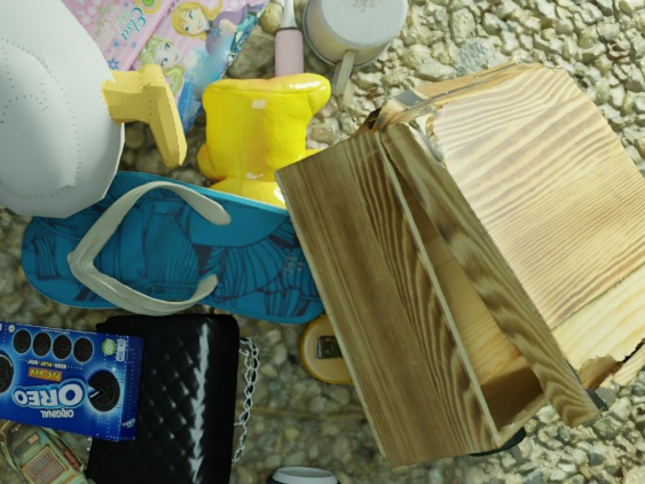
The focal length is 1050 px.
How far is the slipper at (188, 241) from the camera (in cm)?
83.2
